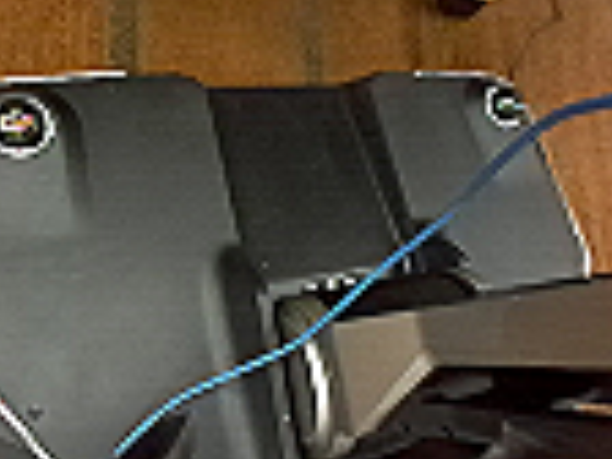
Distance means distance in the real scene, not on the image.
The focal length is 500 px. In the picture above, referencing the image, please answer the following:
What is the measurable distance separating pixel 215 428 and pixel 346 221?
9.56 inches

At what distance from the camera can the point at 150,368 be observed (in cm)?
39.4

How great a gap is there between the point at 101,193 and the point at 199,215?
8.6cm

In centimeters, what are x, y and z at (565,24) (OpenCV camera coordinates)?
(57.8, -46.0, 115.3)

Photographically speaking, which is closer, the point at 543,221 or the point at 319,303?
the point at 319,303

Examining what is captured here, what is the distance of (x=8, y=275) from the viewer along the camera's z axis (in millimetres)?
373

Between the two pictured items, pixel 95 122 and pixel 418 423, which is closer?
pixel 418 423

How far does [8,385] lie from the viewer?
14.04 inches

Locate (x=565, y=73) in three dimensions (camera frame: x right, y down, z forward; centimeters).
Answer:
(56.2, -34.0, 112.3)

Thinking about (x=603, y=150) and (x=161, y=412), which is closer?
(x=161, y=412)

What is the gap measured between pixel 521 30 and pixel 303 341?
3.335 feet

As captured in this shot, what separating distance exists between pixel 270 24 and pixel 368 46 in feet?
0.642

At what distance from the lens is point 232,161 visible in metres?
0.507

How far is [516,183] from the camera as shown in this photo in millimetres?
603

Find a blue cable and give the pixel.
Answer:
(352, 292)

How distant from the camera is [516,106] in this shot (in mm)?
626

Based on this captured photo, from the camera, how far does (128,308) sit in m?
0.399

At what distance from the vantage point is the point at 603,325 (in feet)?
0.659
